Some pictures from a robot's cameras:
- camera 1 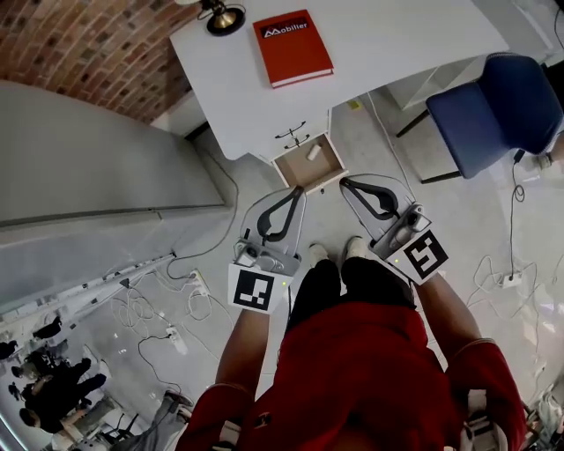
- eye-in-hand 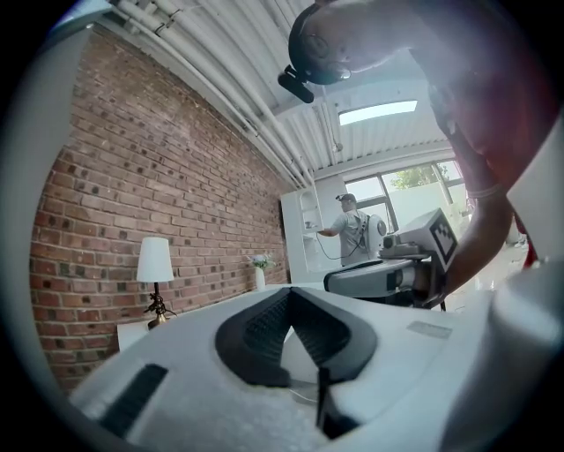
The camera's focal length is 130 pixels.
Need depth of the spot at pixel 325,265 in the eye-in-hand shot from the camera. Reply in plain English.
The distance from the camera to the spot at pixel 325,265 in the eye-in-hand shot is 2.66 metres.
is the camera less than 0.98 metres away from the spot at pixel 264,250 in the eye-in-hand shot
Nope.
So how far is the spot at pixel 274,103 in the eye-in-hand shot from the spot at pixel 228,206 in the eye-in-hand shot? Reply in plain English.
The vector from the spot at pixel 274,103 in the eye-in-hand shot to the spot at pixel 228,206 in the eye-in-hand shot has a length of 1.53 metres.
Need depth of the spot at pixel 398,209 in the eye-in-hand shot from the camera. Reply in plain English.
The picture puts the spot at pixel 398,209 in the eye-in-hand shot at a depth of 2.56 metres.
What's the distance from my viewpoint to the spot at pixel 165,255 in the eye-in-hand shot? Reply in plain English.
From where the picture was taken, the spot at pixel 165,255 in the eye-in-hand shot is about 0.44 metres away.
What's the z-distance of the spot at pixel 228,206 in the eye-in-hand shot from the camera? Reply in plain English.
From the lens, the spot at pixel 228,206 in the eye-in-hand shot is about 1.08 metres away.
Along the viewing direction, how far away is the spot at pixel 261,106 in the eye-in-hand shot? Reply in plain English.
Along the camera's viewing axis, the spot at pixel 261,106 in the eye-in-hand shot is 1.12 metres out.
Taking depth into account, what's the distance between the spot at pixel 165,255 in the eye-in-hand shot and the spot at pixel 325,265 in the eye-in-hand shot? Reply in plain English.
Measured in 3D, the distance from the spot at pixel 165,255 in the eye-in-hand shot to the spot at pixel 325,265 in the eye-in-hand shot is 2.68 metres.
